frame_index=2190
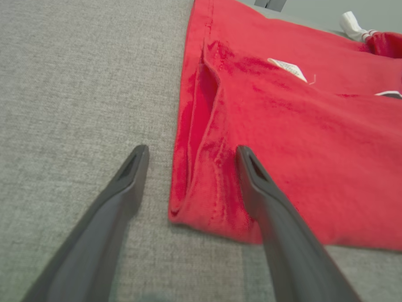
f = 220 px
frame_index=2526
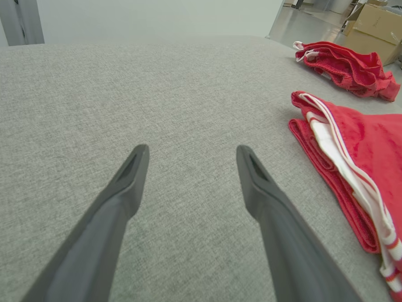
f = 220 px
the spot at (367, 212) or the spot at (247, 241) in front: spot at (247, 241)
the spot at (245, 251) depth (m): 0.133
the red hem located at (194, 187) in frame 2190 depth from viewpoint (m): 0.092
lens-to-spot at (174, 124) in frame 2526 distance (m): 0.189
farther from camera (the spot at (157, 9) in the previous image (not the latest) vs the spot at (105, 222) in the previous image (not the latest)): spot at (157, 9) in the previous image (not the latest)
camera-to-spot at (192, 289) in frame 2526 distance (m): 0.112
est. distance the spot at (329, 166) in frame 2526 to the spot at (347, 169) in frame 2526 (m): 0.017
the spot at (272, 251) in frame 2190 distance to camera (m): 0.074
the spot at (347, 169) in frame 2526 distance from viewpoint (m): 0.182
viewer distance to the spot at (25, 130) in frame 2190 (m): 0.091
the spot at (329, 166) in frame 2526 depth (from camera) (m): 0.198
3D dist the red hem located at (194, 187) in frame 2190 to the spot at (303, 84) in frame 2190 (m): 0.106
